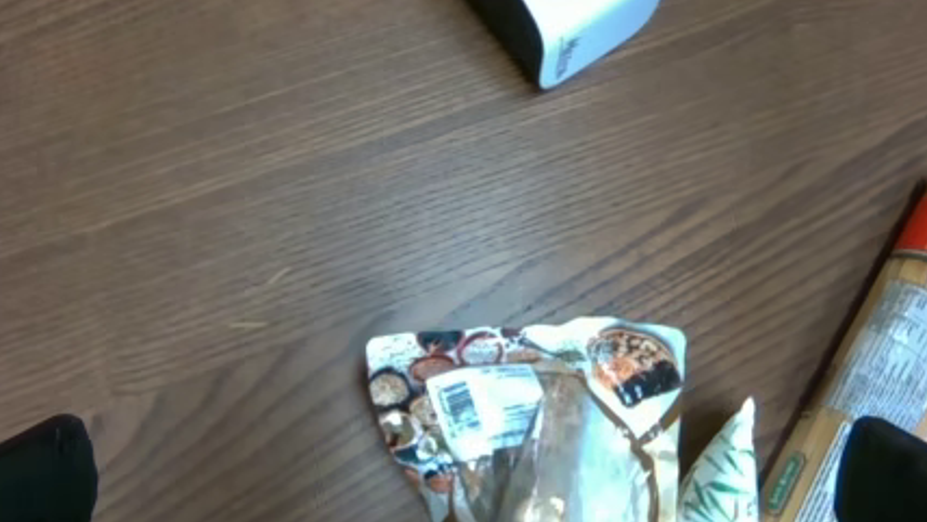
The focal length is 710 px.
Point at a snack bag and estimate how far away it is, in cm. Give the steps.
Pixel: (527, 414)
Edge pixels: (395, 457), (676, 457)
Span in pixels = 676 - 395 = 281 px
True span ~ 13.2 cm
Distance = focal length * true span / span in pixels = 710 * 13.2 / 281 = 33.4 cm
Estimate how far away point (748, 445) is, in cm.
32.8
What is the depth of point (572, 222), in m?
0.39
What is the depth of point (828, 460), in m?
0.34
